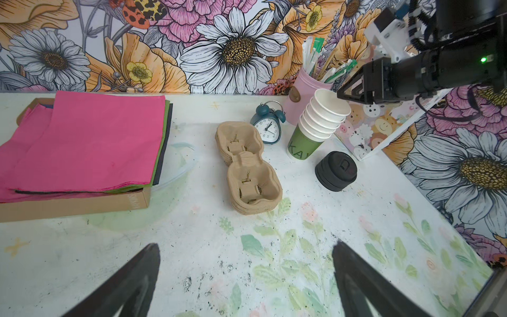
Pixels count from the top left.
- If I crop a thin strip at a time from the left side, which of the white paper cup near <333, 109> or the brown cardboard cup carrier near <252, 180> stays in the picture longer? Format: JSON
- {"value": "the white paper cup"}
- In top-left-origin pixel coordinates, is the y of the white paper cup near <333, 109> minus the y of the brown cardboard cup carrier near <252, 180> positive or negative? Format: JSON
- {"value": "negative"}
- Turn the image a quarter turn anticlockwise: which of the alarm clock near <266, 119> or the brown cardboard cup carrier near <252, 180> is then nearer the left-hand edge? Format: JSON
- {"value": "the alarm clock"}
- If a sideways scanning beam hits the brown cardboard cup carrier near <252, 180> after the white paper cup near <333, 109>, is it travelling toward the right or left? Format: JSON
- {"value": "left"}
